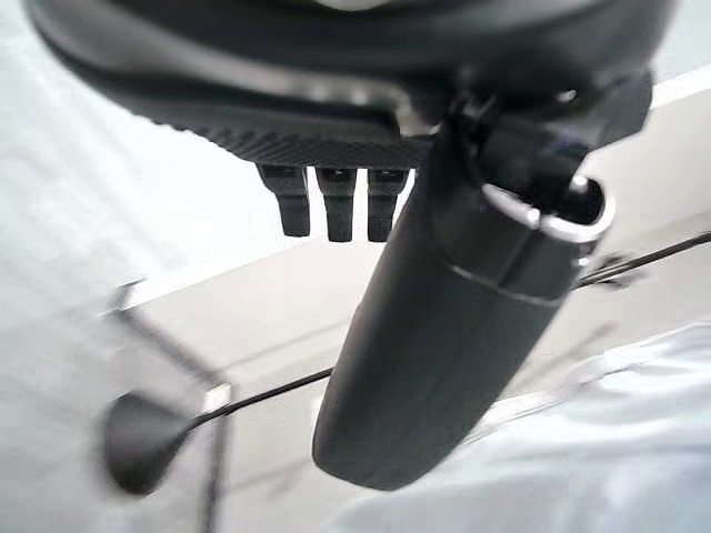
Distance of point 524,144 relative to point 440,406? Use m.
Best guess: 0.059 m.
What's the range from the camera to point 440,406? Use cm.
8.0 cm from the camera.
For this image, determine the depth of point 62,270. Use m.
Its depth is about 0.812 m.
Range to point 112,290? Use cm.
The camera is 93.5 cm from point 112,290.
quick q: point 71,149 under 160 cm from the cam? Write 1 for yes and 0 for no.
1
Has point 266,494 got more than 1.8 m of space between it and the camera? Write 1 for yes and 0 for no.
0
